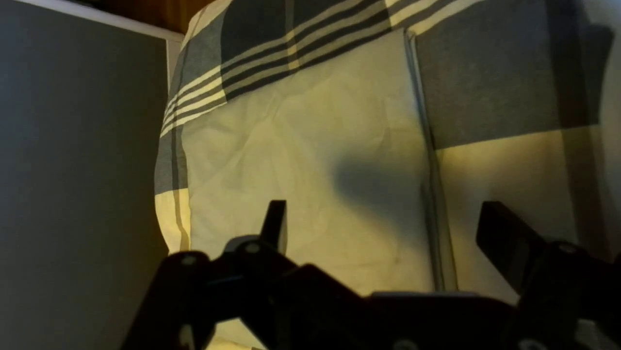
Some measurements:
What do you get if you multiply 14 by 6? Multiplying 14 by 6 gives 84.
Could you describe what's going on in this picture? A pale, neatly folded piece of cloth lies on fabric patterned with dark and cream checks and stripes. The dark fingers of a gripper reach in from the bottom of the view, and the lighting is dim and yellowish.
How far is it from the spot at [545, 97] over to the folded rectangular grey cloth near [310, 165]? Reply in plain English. I get 12.5 cm.
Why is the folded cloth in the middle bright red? The folded cloth isn't bright red; it's a pale greyish colour.
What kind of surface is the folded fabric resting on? Patterned fabric with checks and stripes
